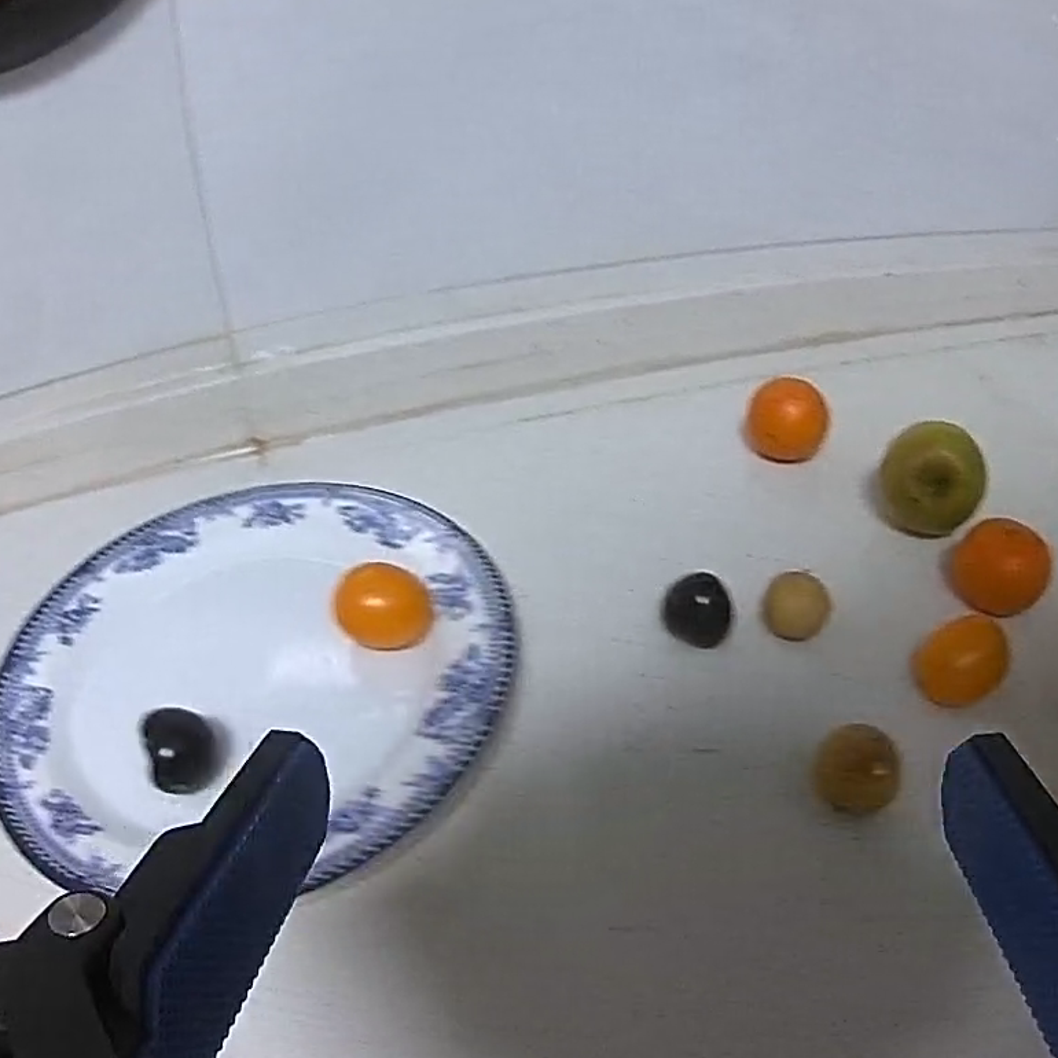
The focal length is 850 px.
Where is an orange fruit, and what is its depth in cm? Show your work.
Position in the image: (381, 606)
Edge pixels: (331, 606), (432, 606)
Size in the image = 432 - 331 = 101 px
Physical size ≈ 3.7 cm
Distance = focal length · physical size / size in the image = 850 · 3.7 / 101 = 31.1 cm
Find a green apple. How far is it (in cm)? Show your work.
Position in the image: (930, 476)
Edge pixels: (913, 536), (950, 424)
Size in the image = √((950 - 913)² + (536 - 424)²) = 118 px
Physical size ≈ 5.1 cm
Distance = focal length · physical size / size in the image = 850 · 5.1 / 118 = 36.7 cm
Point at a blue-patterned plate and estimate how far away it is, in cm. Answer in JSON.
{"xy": [96, 816], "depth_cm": 23.2}
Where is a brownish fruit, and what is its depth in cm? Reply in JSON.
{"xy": [855, 768], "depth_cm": 24.1}
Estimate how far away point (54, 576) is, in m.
0.343
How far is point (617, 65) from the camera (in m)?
0.388
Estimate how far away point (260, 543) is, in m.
0.349
